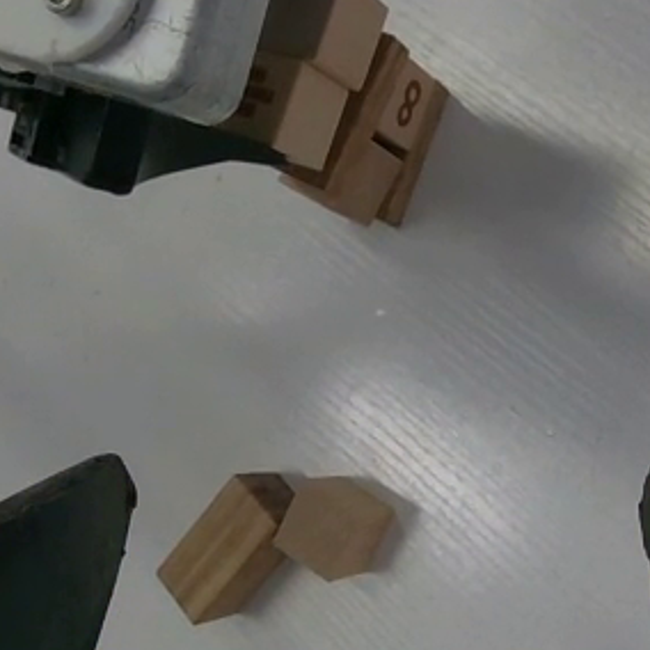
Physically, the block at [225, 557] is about 6.6 cm in length.
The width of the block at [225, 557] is 3.7 cm.
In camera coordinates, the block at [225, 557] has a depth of 36.3 cm.
